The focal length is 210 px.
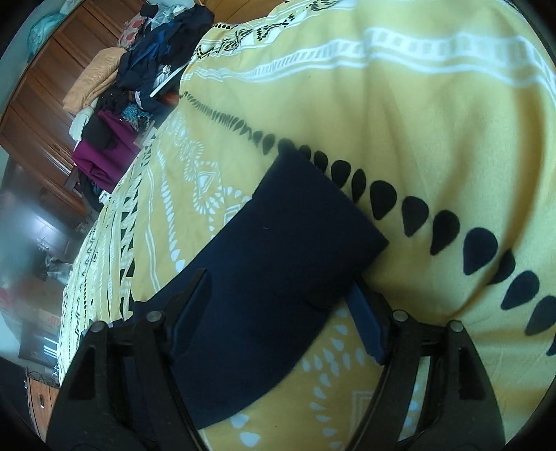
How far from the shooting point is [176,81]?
95.7 cm

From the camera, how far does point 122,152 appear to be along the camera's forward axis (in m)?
1.098

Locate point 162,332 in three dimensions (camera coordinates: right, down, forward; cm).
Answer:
(-4.5, 4.4, 6.7)

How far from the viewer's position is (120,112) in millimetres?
989

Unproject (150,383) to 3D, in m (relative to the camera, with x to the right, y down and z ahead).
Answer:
(-0.037, 0.047, 0.040)

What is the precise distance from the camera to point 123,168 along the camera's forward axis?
1144 mm

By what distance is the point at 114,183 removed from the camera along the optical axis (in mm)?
1142

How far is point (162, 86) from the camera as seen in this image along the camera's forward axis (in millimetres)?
950

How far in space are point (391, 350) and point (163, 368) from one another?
78 mm

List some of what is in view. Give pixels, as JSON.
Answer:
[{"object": "bedspread", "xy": [417, 138]}, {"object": "dark wooden wardrobe", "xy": [38, 115]}, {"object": "navy sleeve", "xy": [288, 226]}]

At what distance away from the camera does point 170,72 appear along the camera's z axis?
0.923 meters

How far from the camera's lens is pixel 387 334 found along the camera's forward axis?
2.55 inches

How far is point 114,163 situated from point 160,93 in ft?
1.843
